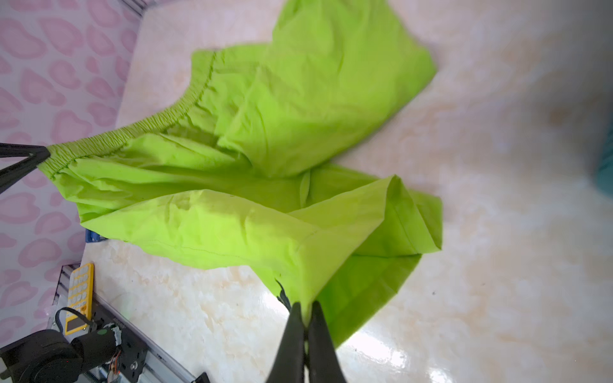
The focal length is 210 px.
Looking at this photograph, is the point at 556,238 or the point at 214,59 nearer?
the point at 556,238

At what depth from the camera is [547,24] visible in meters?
0.231

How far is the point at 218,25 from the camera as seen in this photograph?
1.486 ft

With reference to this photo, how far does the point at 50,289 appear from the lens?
591mm

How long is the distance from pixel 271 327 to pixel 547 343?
0.311 m

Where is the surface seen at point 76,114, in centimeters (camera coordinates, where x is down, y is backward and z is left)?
(-19.4, -56.7, 60.4)

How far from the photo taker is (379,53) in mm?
271

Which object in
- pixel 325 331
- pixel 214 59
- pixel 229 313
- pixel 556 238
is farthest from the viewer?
pixel 214 59

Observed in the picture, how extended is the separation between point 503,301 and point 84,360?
649 mm

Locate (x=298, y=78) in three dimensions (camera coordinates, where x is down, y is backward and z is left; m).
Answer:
(-0.145, -0.291, 0.007)

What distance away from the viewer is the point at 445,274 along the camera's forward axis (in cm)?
24.3

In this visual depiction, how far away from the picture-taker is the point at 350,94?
10.87 inches

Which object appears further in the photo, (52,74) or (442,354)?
(52,74)

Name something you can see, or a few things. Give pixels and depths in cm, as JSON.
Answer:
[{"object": "yellow calculator", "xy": [79, 291], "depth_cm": 52.3}]

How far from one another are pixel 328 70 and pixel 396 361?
1.144ft

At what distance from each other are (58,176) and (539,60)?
0.602 metres

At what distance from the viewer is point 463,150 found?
25.0cm

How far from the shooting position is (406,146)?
27.5 cm
